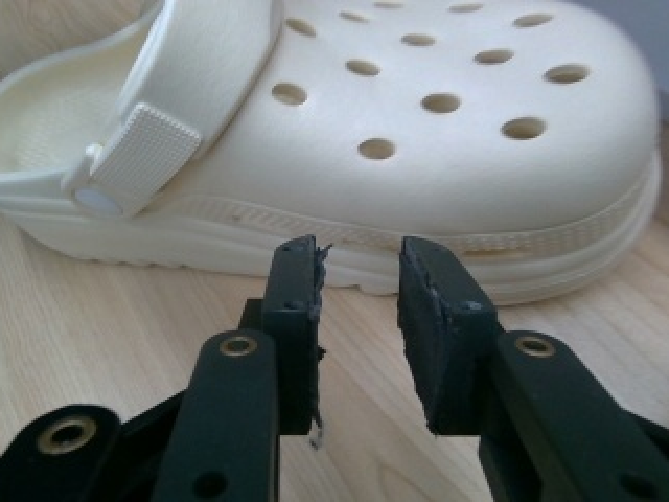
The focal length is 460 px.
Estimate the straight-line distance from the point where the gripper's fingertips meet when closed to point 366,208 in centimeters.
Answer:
3.2

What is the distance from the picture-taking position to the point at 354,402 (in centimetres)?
15.4

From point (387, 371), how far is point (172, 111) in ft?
0.355

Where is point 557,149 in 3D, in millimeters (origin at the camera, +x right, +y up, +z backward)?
(62, 28, -127)

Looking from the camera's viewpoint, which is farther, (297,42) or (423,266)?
(297,42)

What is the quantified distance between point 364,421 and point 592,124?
11.3cm

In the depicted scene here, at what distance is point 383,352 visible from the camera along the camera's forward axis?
160 millimetres

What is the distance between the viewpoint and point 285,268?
8.9 cm

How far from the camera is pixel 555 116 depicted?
131mm

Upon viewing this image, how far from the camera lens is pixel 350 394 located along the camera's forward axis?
0.511 feet

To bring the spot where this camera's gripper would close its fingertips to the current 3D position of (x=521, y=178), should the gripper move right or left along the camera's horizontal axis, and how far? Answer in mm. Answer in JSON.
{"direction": "right", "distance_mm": 46}

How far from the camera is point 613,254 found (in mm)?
150

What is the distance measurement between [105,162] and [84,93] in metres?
0.084

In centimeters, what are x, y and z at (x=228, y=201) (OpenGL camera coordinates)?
(-3.6, 1.7, -15.3)

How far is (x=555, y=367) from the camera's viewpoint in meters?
0.068

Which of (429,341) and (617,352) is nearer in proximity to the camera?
(429,341)

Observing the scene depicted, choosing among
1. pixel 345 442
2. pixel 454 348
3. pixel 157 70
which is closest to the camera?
pixel 454 348

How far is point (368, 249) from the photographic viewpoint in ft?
0.482

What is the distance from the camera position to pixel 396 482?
0.141m

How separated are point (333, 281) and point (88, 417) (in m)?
0.116

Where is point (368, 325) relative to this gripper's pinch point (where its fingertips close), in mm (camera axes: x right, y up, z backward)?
(6, -20, -53)

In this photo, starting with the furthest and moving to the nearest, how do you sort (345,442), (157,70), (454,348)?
(345,442) > (157,70) > (454,348)

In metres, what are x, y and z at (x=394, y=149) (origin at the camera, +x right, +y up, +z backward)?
(0.017, 0.030, -0.134)

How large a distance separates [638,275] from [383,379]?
0.092 m

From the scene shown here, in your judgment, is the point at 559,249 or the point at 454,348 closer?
the point at 454,348

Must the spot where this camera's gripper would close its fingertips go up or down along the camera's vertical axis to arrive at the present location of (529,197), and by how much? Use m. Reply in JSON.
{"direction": "up", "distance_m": 0.021}

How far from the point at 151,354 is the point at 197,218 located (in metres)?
0.060
